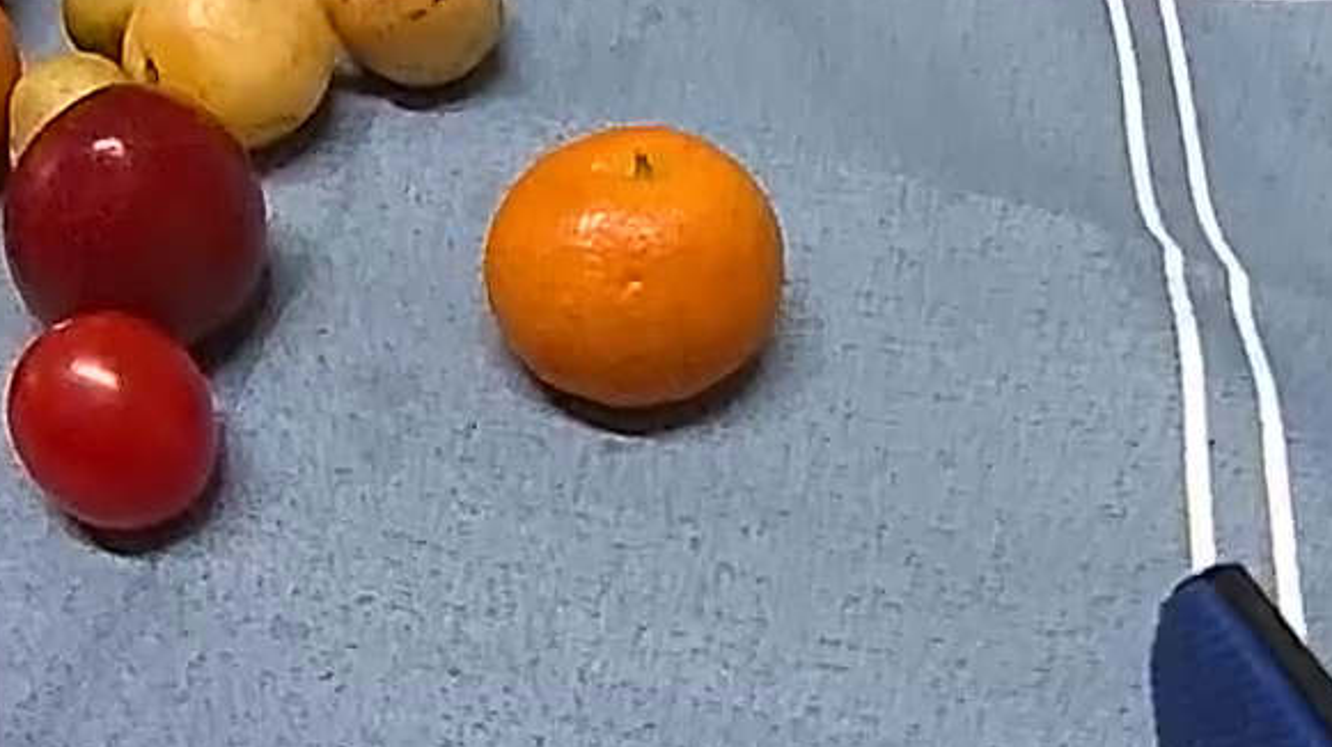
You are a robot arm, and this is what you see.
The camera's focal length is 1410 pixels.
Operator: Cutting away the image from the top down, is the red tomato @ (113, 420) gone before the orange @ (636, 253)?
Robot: no
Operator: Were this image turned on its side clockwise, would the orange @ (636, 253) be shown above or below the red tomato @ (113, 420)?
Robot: below
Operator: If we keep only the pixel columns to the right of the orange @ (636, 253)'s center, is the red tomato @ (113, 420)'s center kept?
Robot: no
